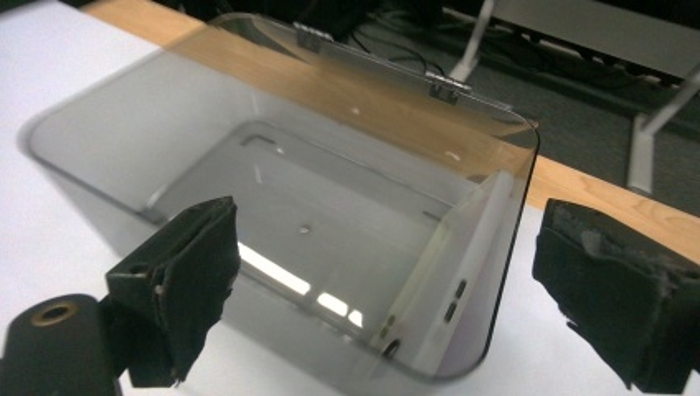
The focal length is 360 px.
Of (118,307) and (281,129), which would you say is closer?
(118,307)

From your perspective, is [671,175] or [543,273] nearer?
[543,273]

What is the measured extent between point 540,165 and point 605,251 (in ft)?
1.104

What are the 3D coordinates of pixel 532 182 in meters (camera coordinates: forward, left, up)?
(0.353, -0.181, 0.015)

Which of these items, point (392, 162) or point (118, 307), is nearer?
point (118, 307)

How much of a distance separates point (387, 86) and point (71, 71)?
0.324 meters

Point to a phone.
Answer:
(463, 281)

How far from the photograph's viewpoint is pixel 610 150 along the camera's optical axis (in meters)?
1.422

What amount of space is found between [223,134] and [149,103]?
0.294ft

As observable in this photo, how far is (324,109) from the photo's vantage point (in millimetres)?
297

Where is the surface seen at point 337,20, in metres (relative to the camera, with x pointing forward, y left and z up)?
(1.632, 0.054, 0.808)

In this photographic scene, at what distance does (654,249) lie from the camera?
6.8 cm

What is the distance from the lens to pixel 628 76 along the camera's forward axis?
1.780 meters

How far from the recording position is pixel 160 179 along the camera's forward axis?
275mm

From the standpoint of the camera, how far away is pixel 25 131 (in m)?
0.170

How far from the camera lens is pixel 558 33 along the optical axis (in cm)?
139.5

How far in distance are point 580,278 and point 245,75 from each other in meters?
0.290

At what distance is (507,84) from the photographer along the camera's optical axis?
1640 millimetres
